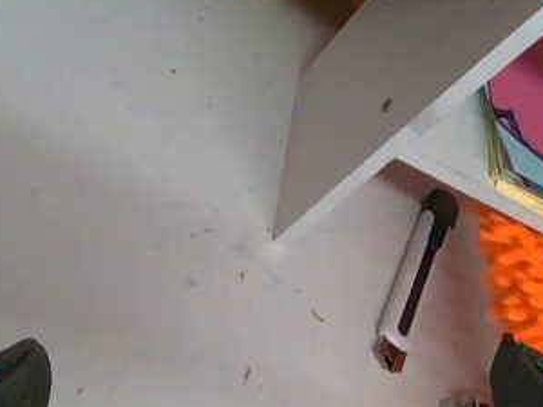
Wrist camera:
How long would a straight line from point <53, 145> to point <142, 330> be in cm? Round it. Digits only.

12

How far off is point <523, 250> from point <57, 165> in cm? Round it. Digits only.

28

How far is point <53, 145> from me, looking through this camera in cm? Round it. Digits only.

42

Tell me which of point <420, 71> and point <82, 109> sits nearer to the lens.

point <420, 71>

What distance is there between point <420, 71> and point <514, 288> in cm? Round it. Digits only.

14

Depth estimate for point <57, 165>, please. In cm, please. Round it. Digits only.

41

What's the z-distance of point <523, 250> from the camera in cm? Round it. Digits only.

42

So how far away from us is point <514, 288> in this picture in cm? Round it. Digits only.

41

